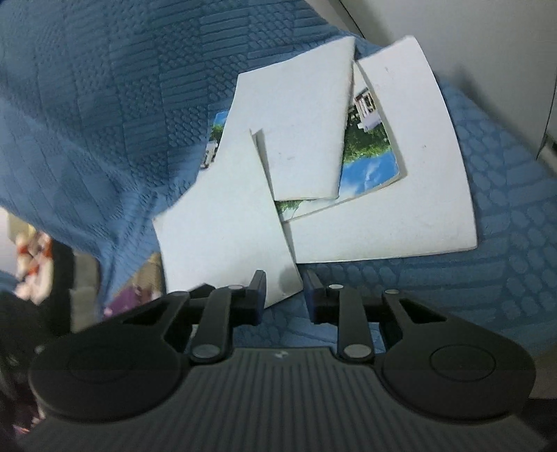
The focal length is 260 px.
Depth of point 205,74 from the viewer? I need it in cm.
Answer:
approximately 26.6 cm
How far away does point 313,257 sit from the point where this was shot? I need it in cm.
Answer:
approximately 16.5 cm
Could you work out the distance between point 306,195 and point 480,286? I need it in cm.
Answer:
approximately 12.6 cm
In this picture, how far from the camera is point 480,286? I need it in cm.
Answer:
approximately 9.7 cm
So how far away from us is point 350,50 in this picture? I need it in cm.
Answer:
approximately 20.0 cm
